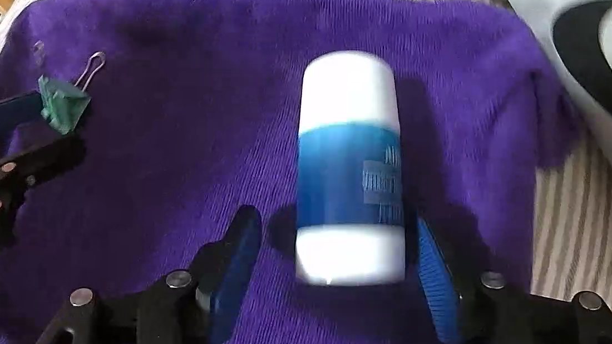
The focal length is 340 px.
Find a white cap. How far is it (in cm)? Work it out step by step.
Position in the image: (345, 85)
Edge pixels: (302, 93), (395, 92)
Apparent span = √((395 - 302)² + (93 - 92)²) = 93 px
True span ≈ 3.3 cm
Distance from the camera = focal length × true span / apparent span = 340 × 3.3 / 93 = 12.1 cm
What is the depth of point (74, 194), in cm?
14.2
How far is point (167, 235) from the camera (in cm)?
13.1
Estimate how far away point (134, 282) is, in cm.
12.4
